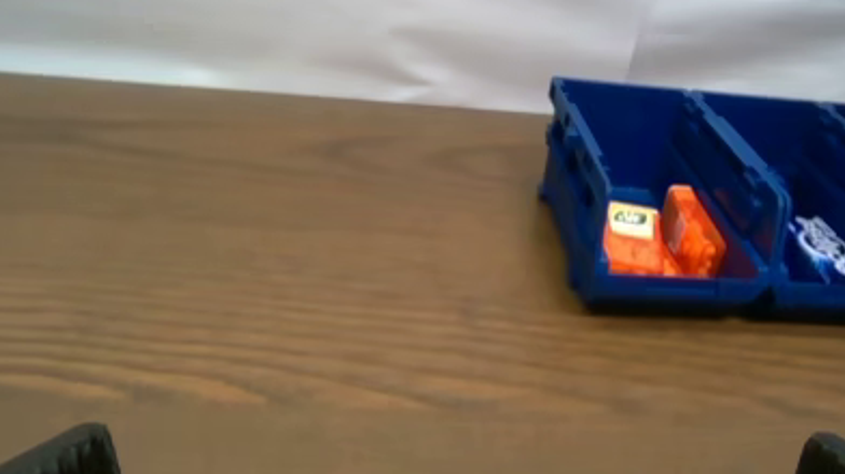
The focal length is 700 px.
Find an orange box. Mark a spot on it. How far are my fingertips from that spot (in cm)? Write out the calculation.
Where the fingertips would meet: pixel (443, 473), depth ≈ 9.6 cm
Orange box: pixel (695, 242), depth ≈ 39.1 cm
Forward = object depth - fingertip depth = 39.1 - 9.6 = 29.5 cm
Right of the fingertips ≈ 14.2 cm
Down from the fingertips ≈ -2.1 cm
Total distance = sqrt(forward^2 + right^2 + down^2) = sqrt(29.5^2 + 14.2^2 + (-2.1)^2) = 32.8 cm
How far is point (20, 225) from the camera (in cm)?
40.4
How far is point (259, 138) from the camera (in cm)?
52.3
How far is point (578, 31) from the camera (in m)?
0.57
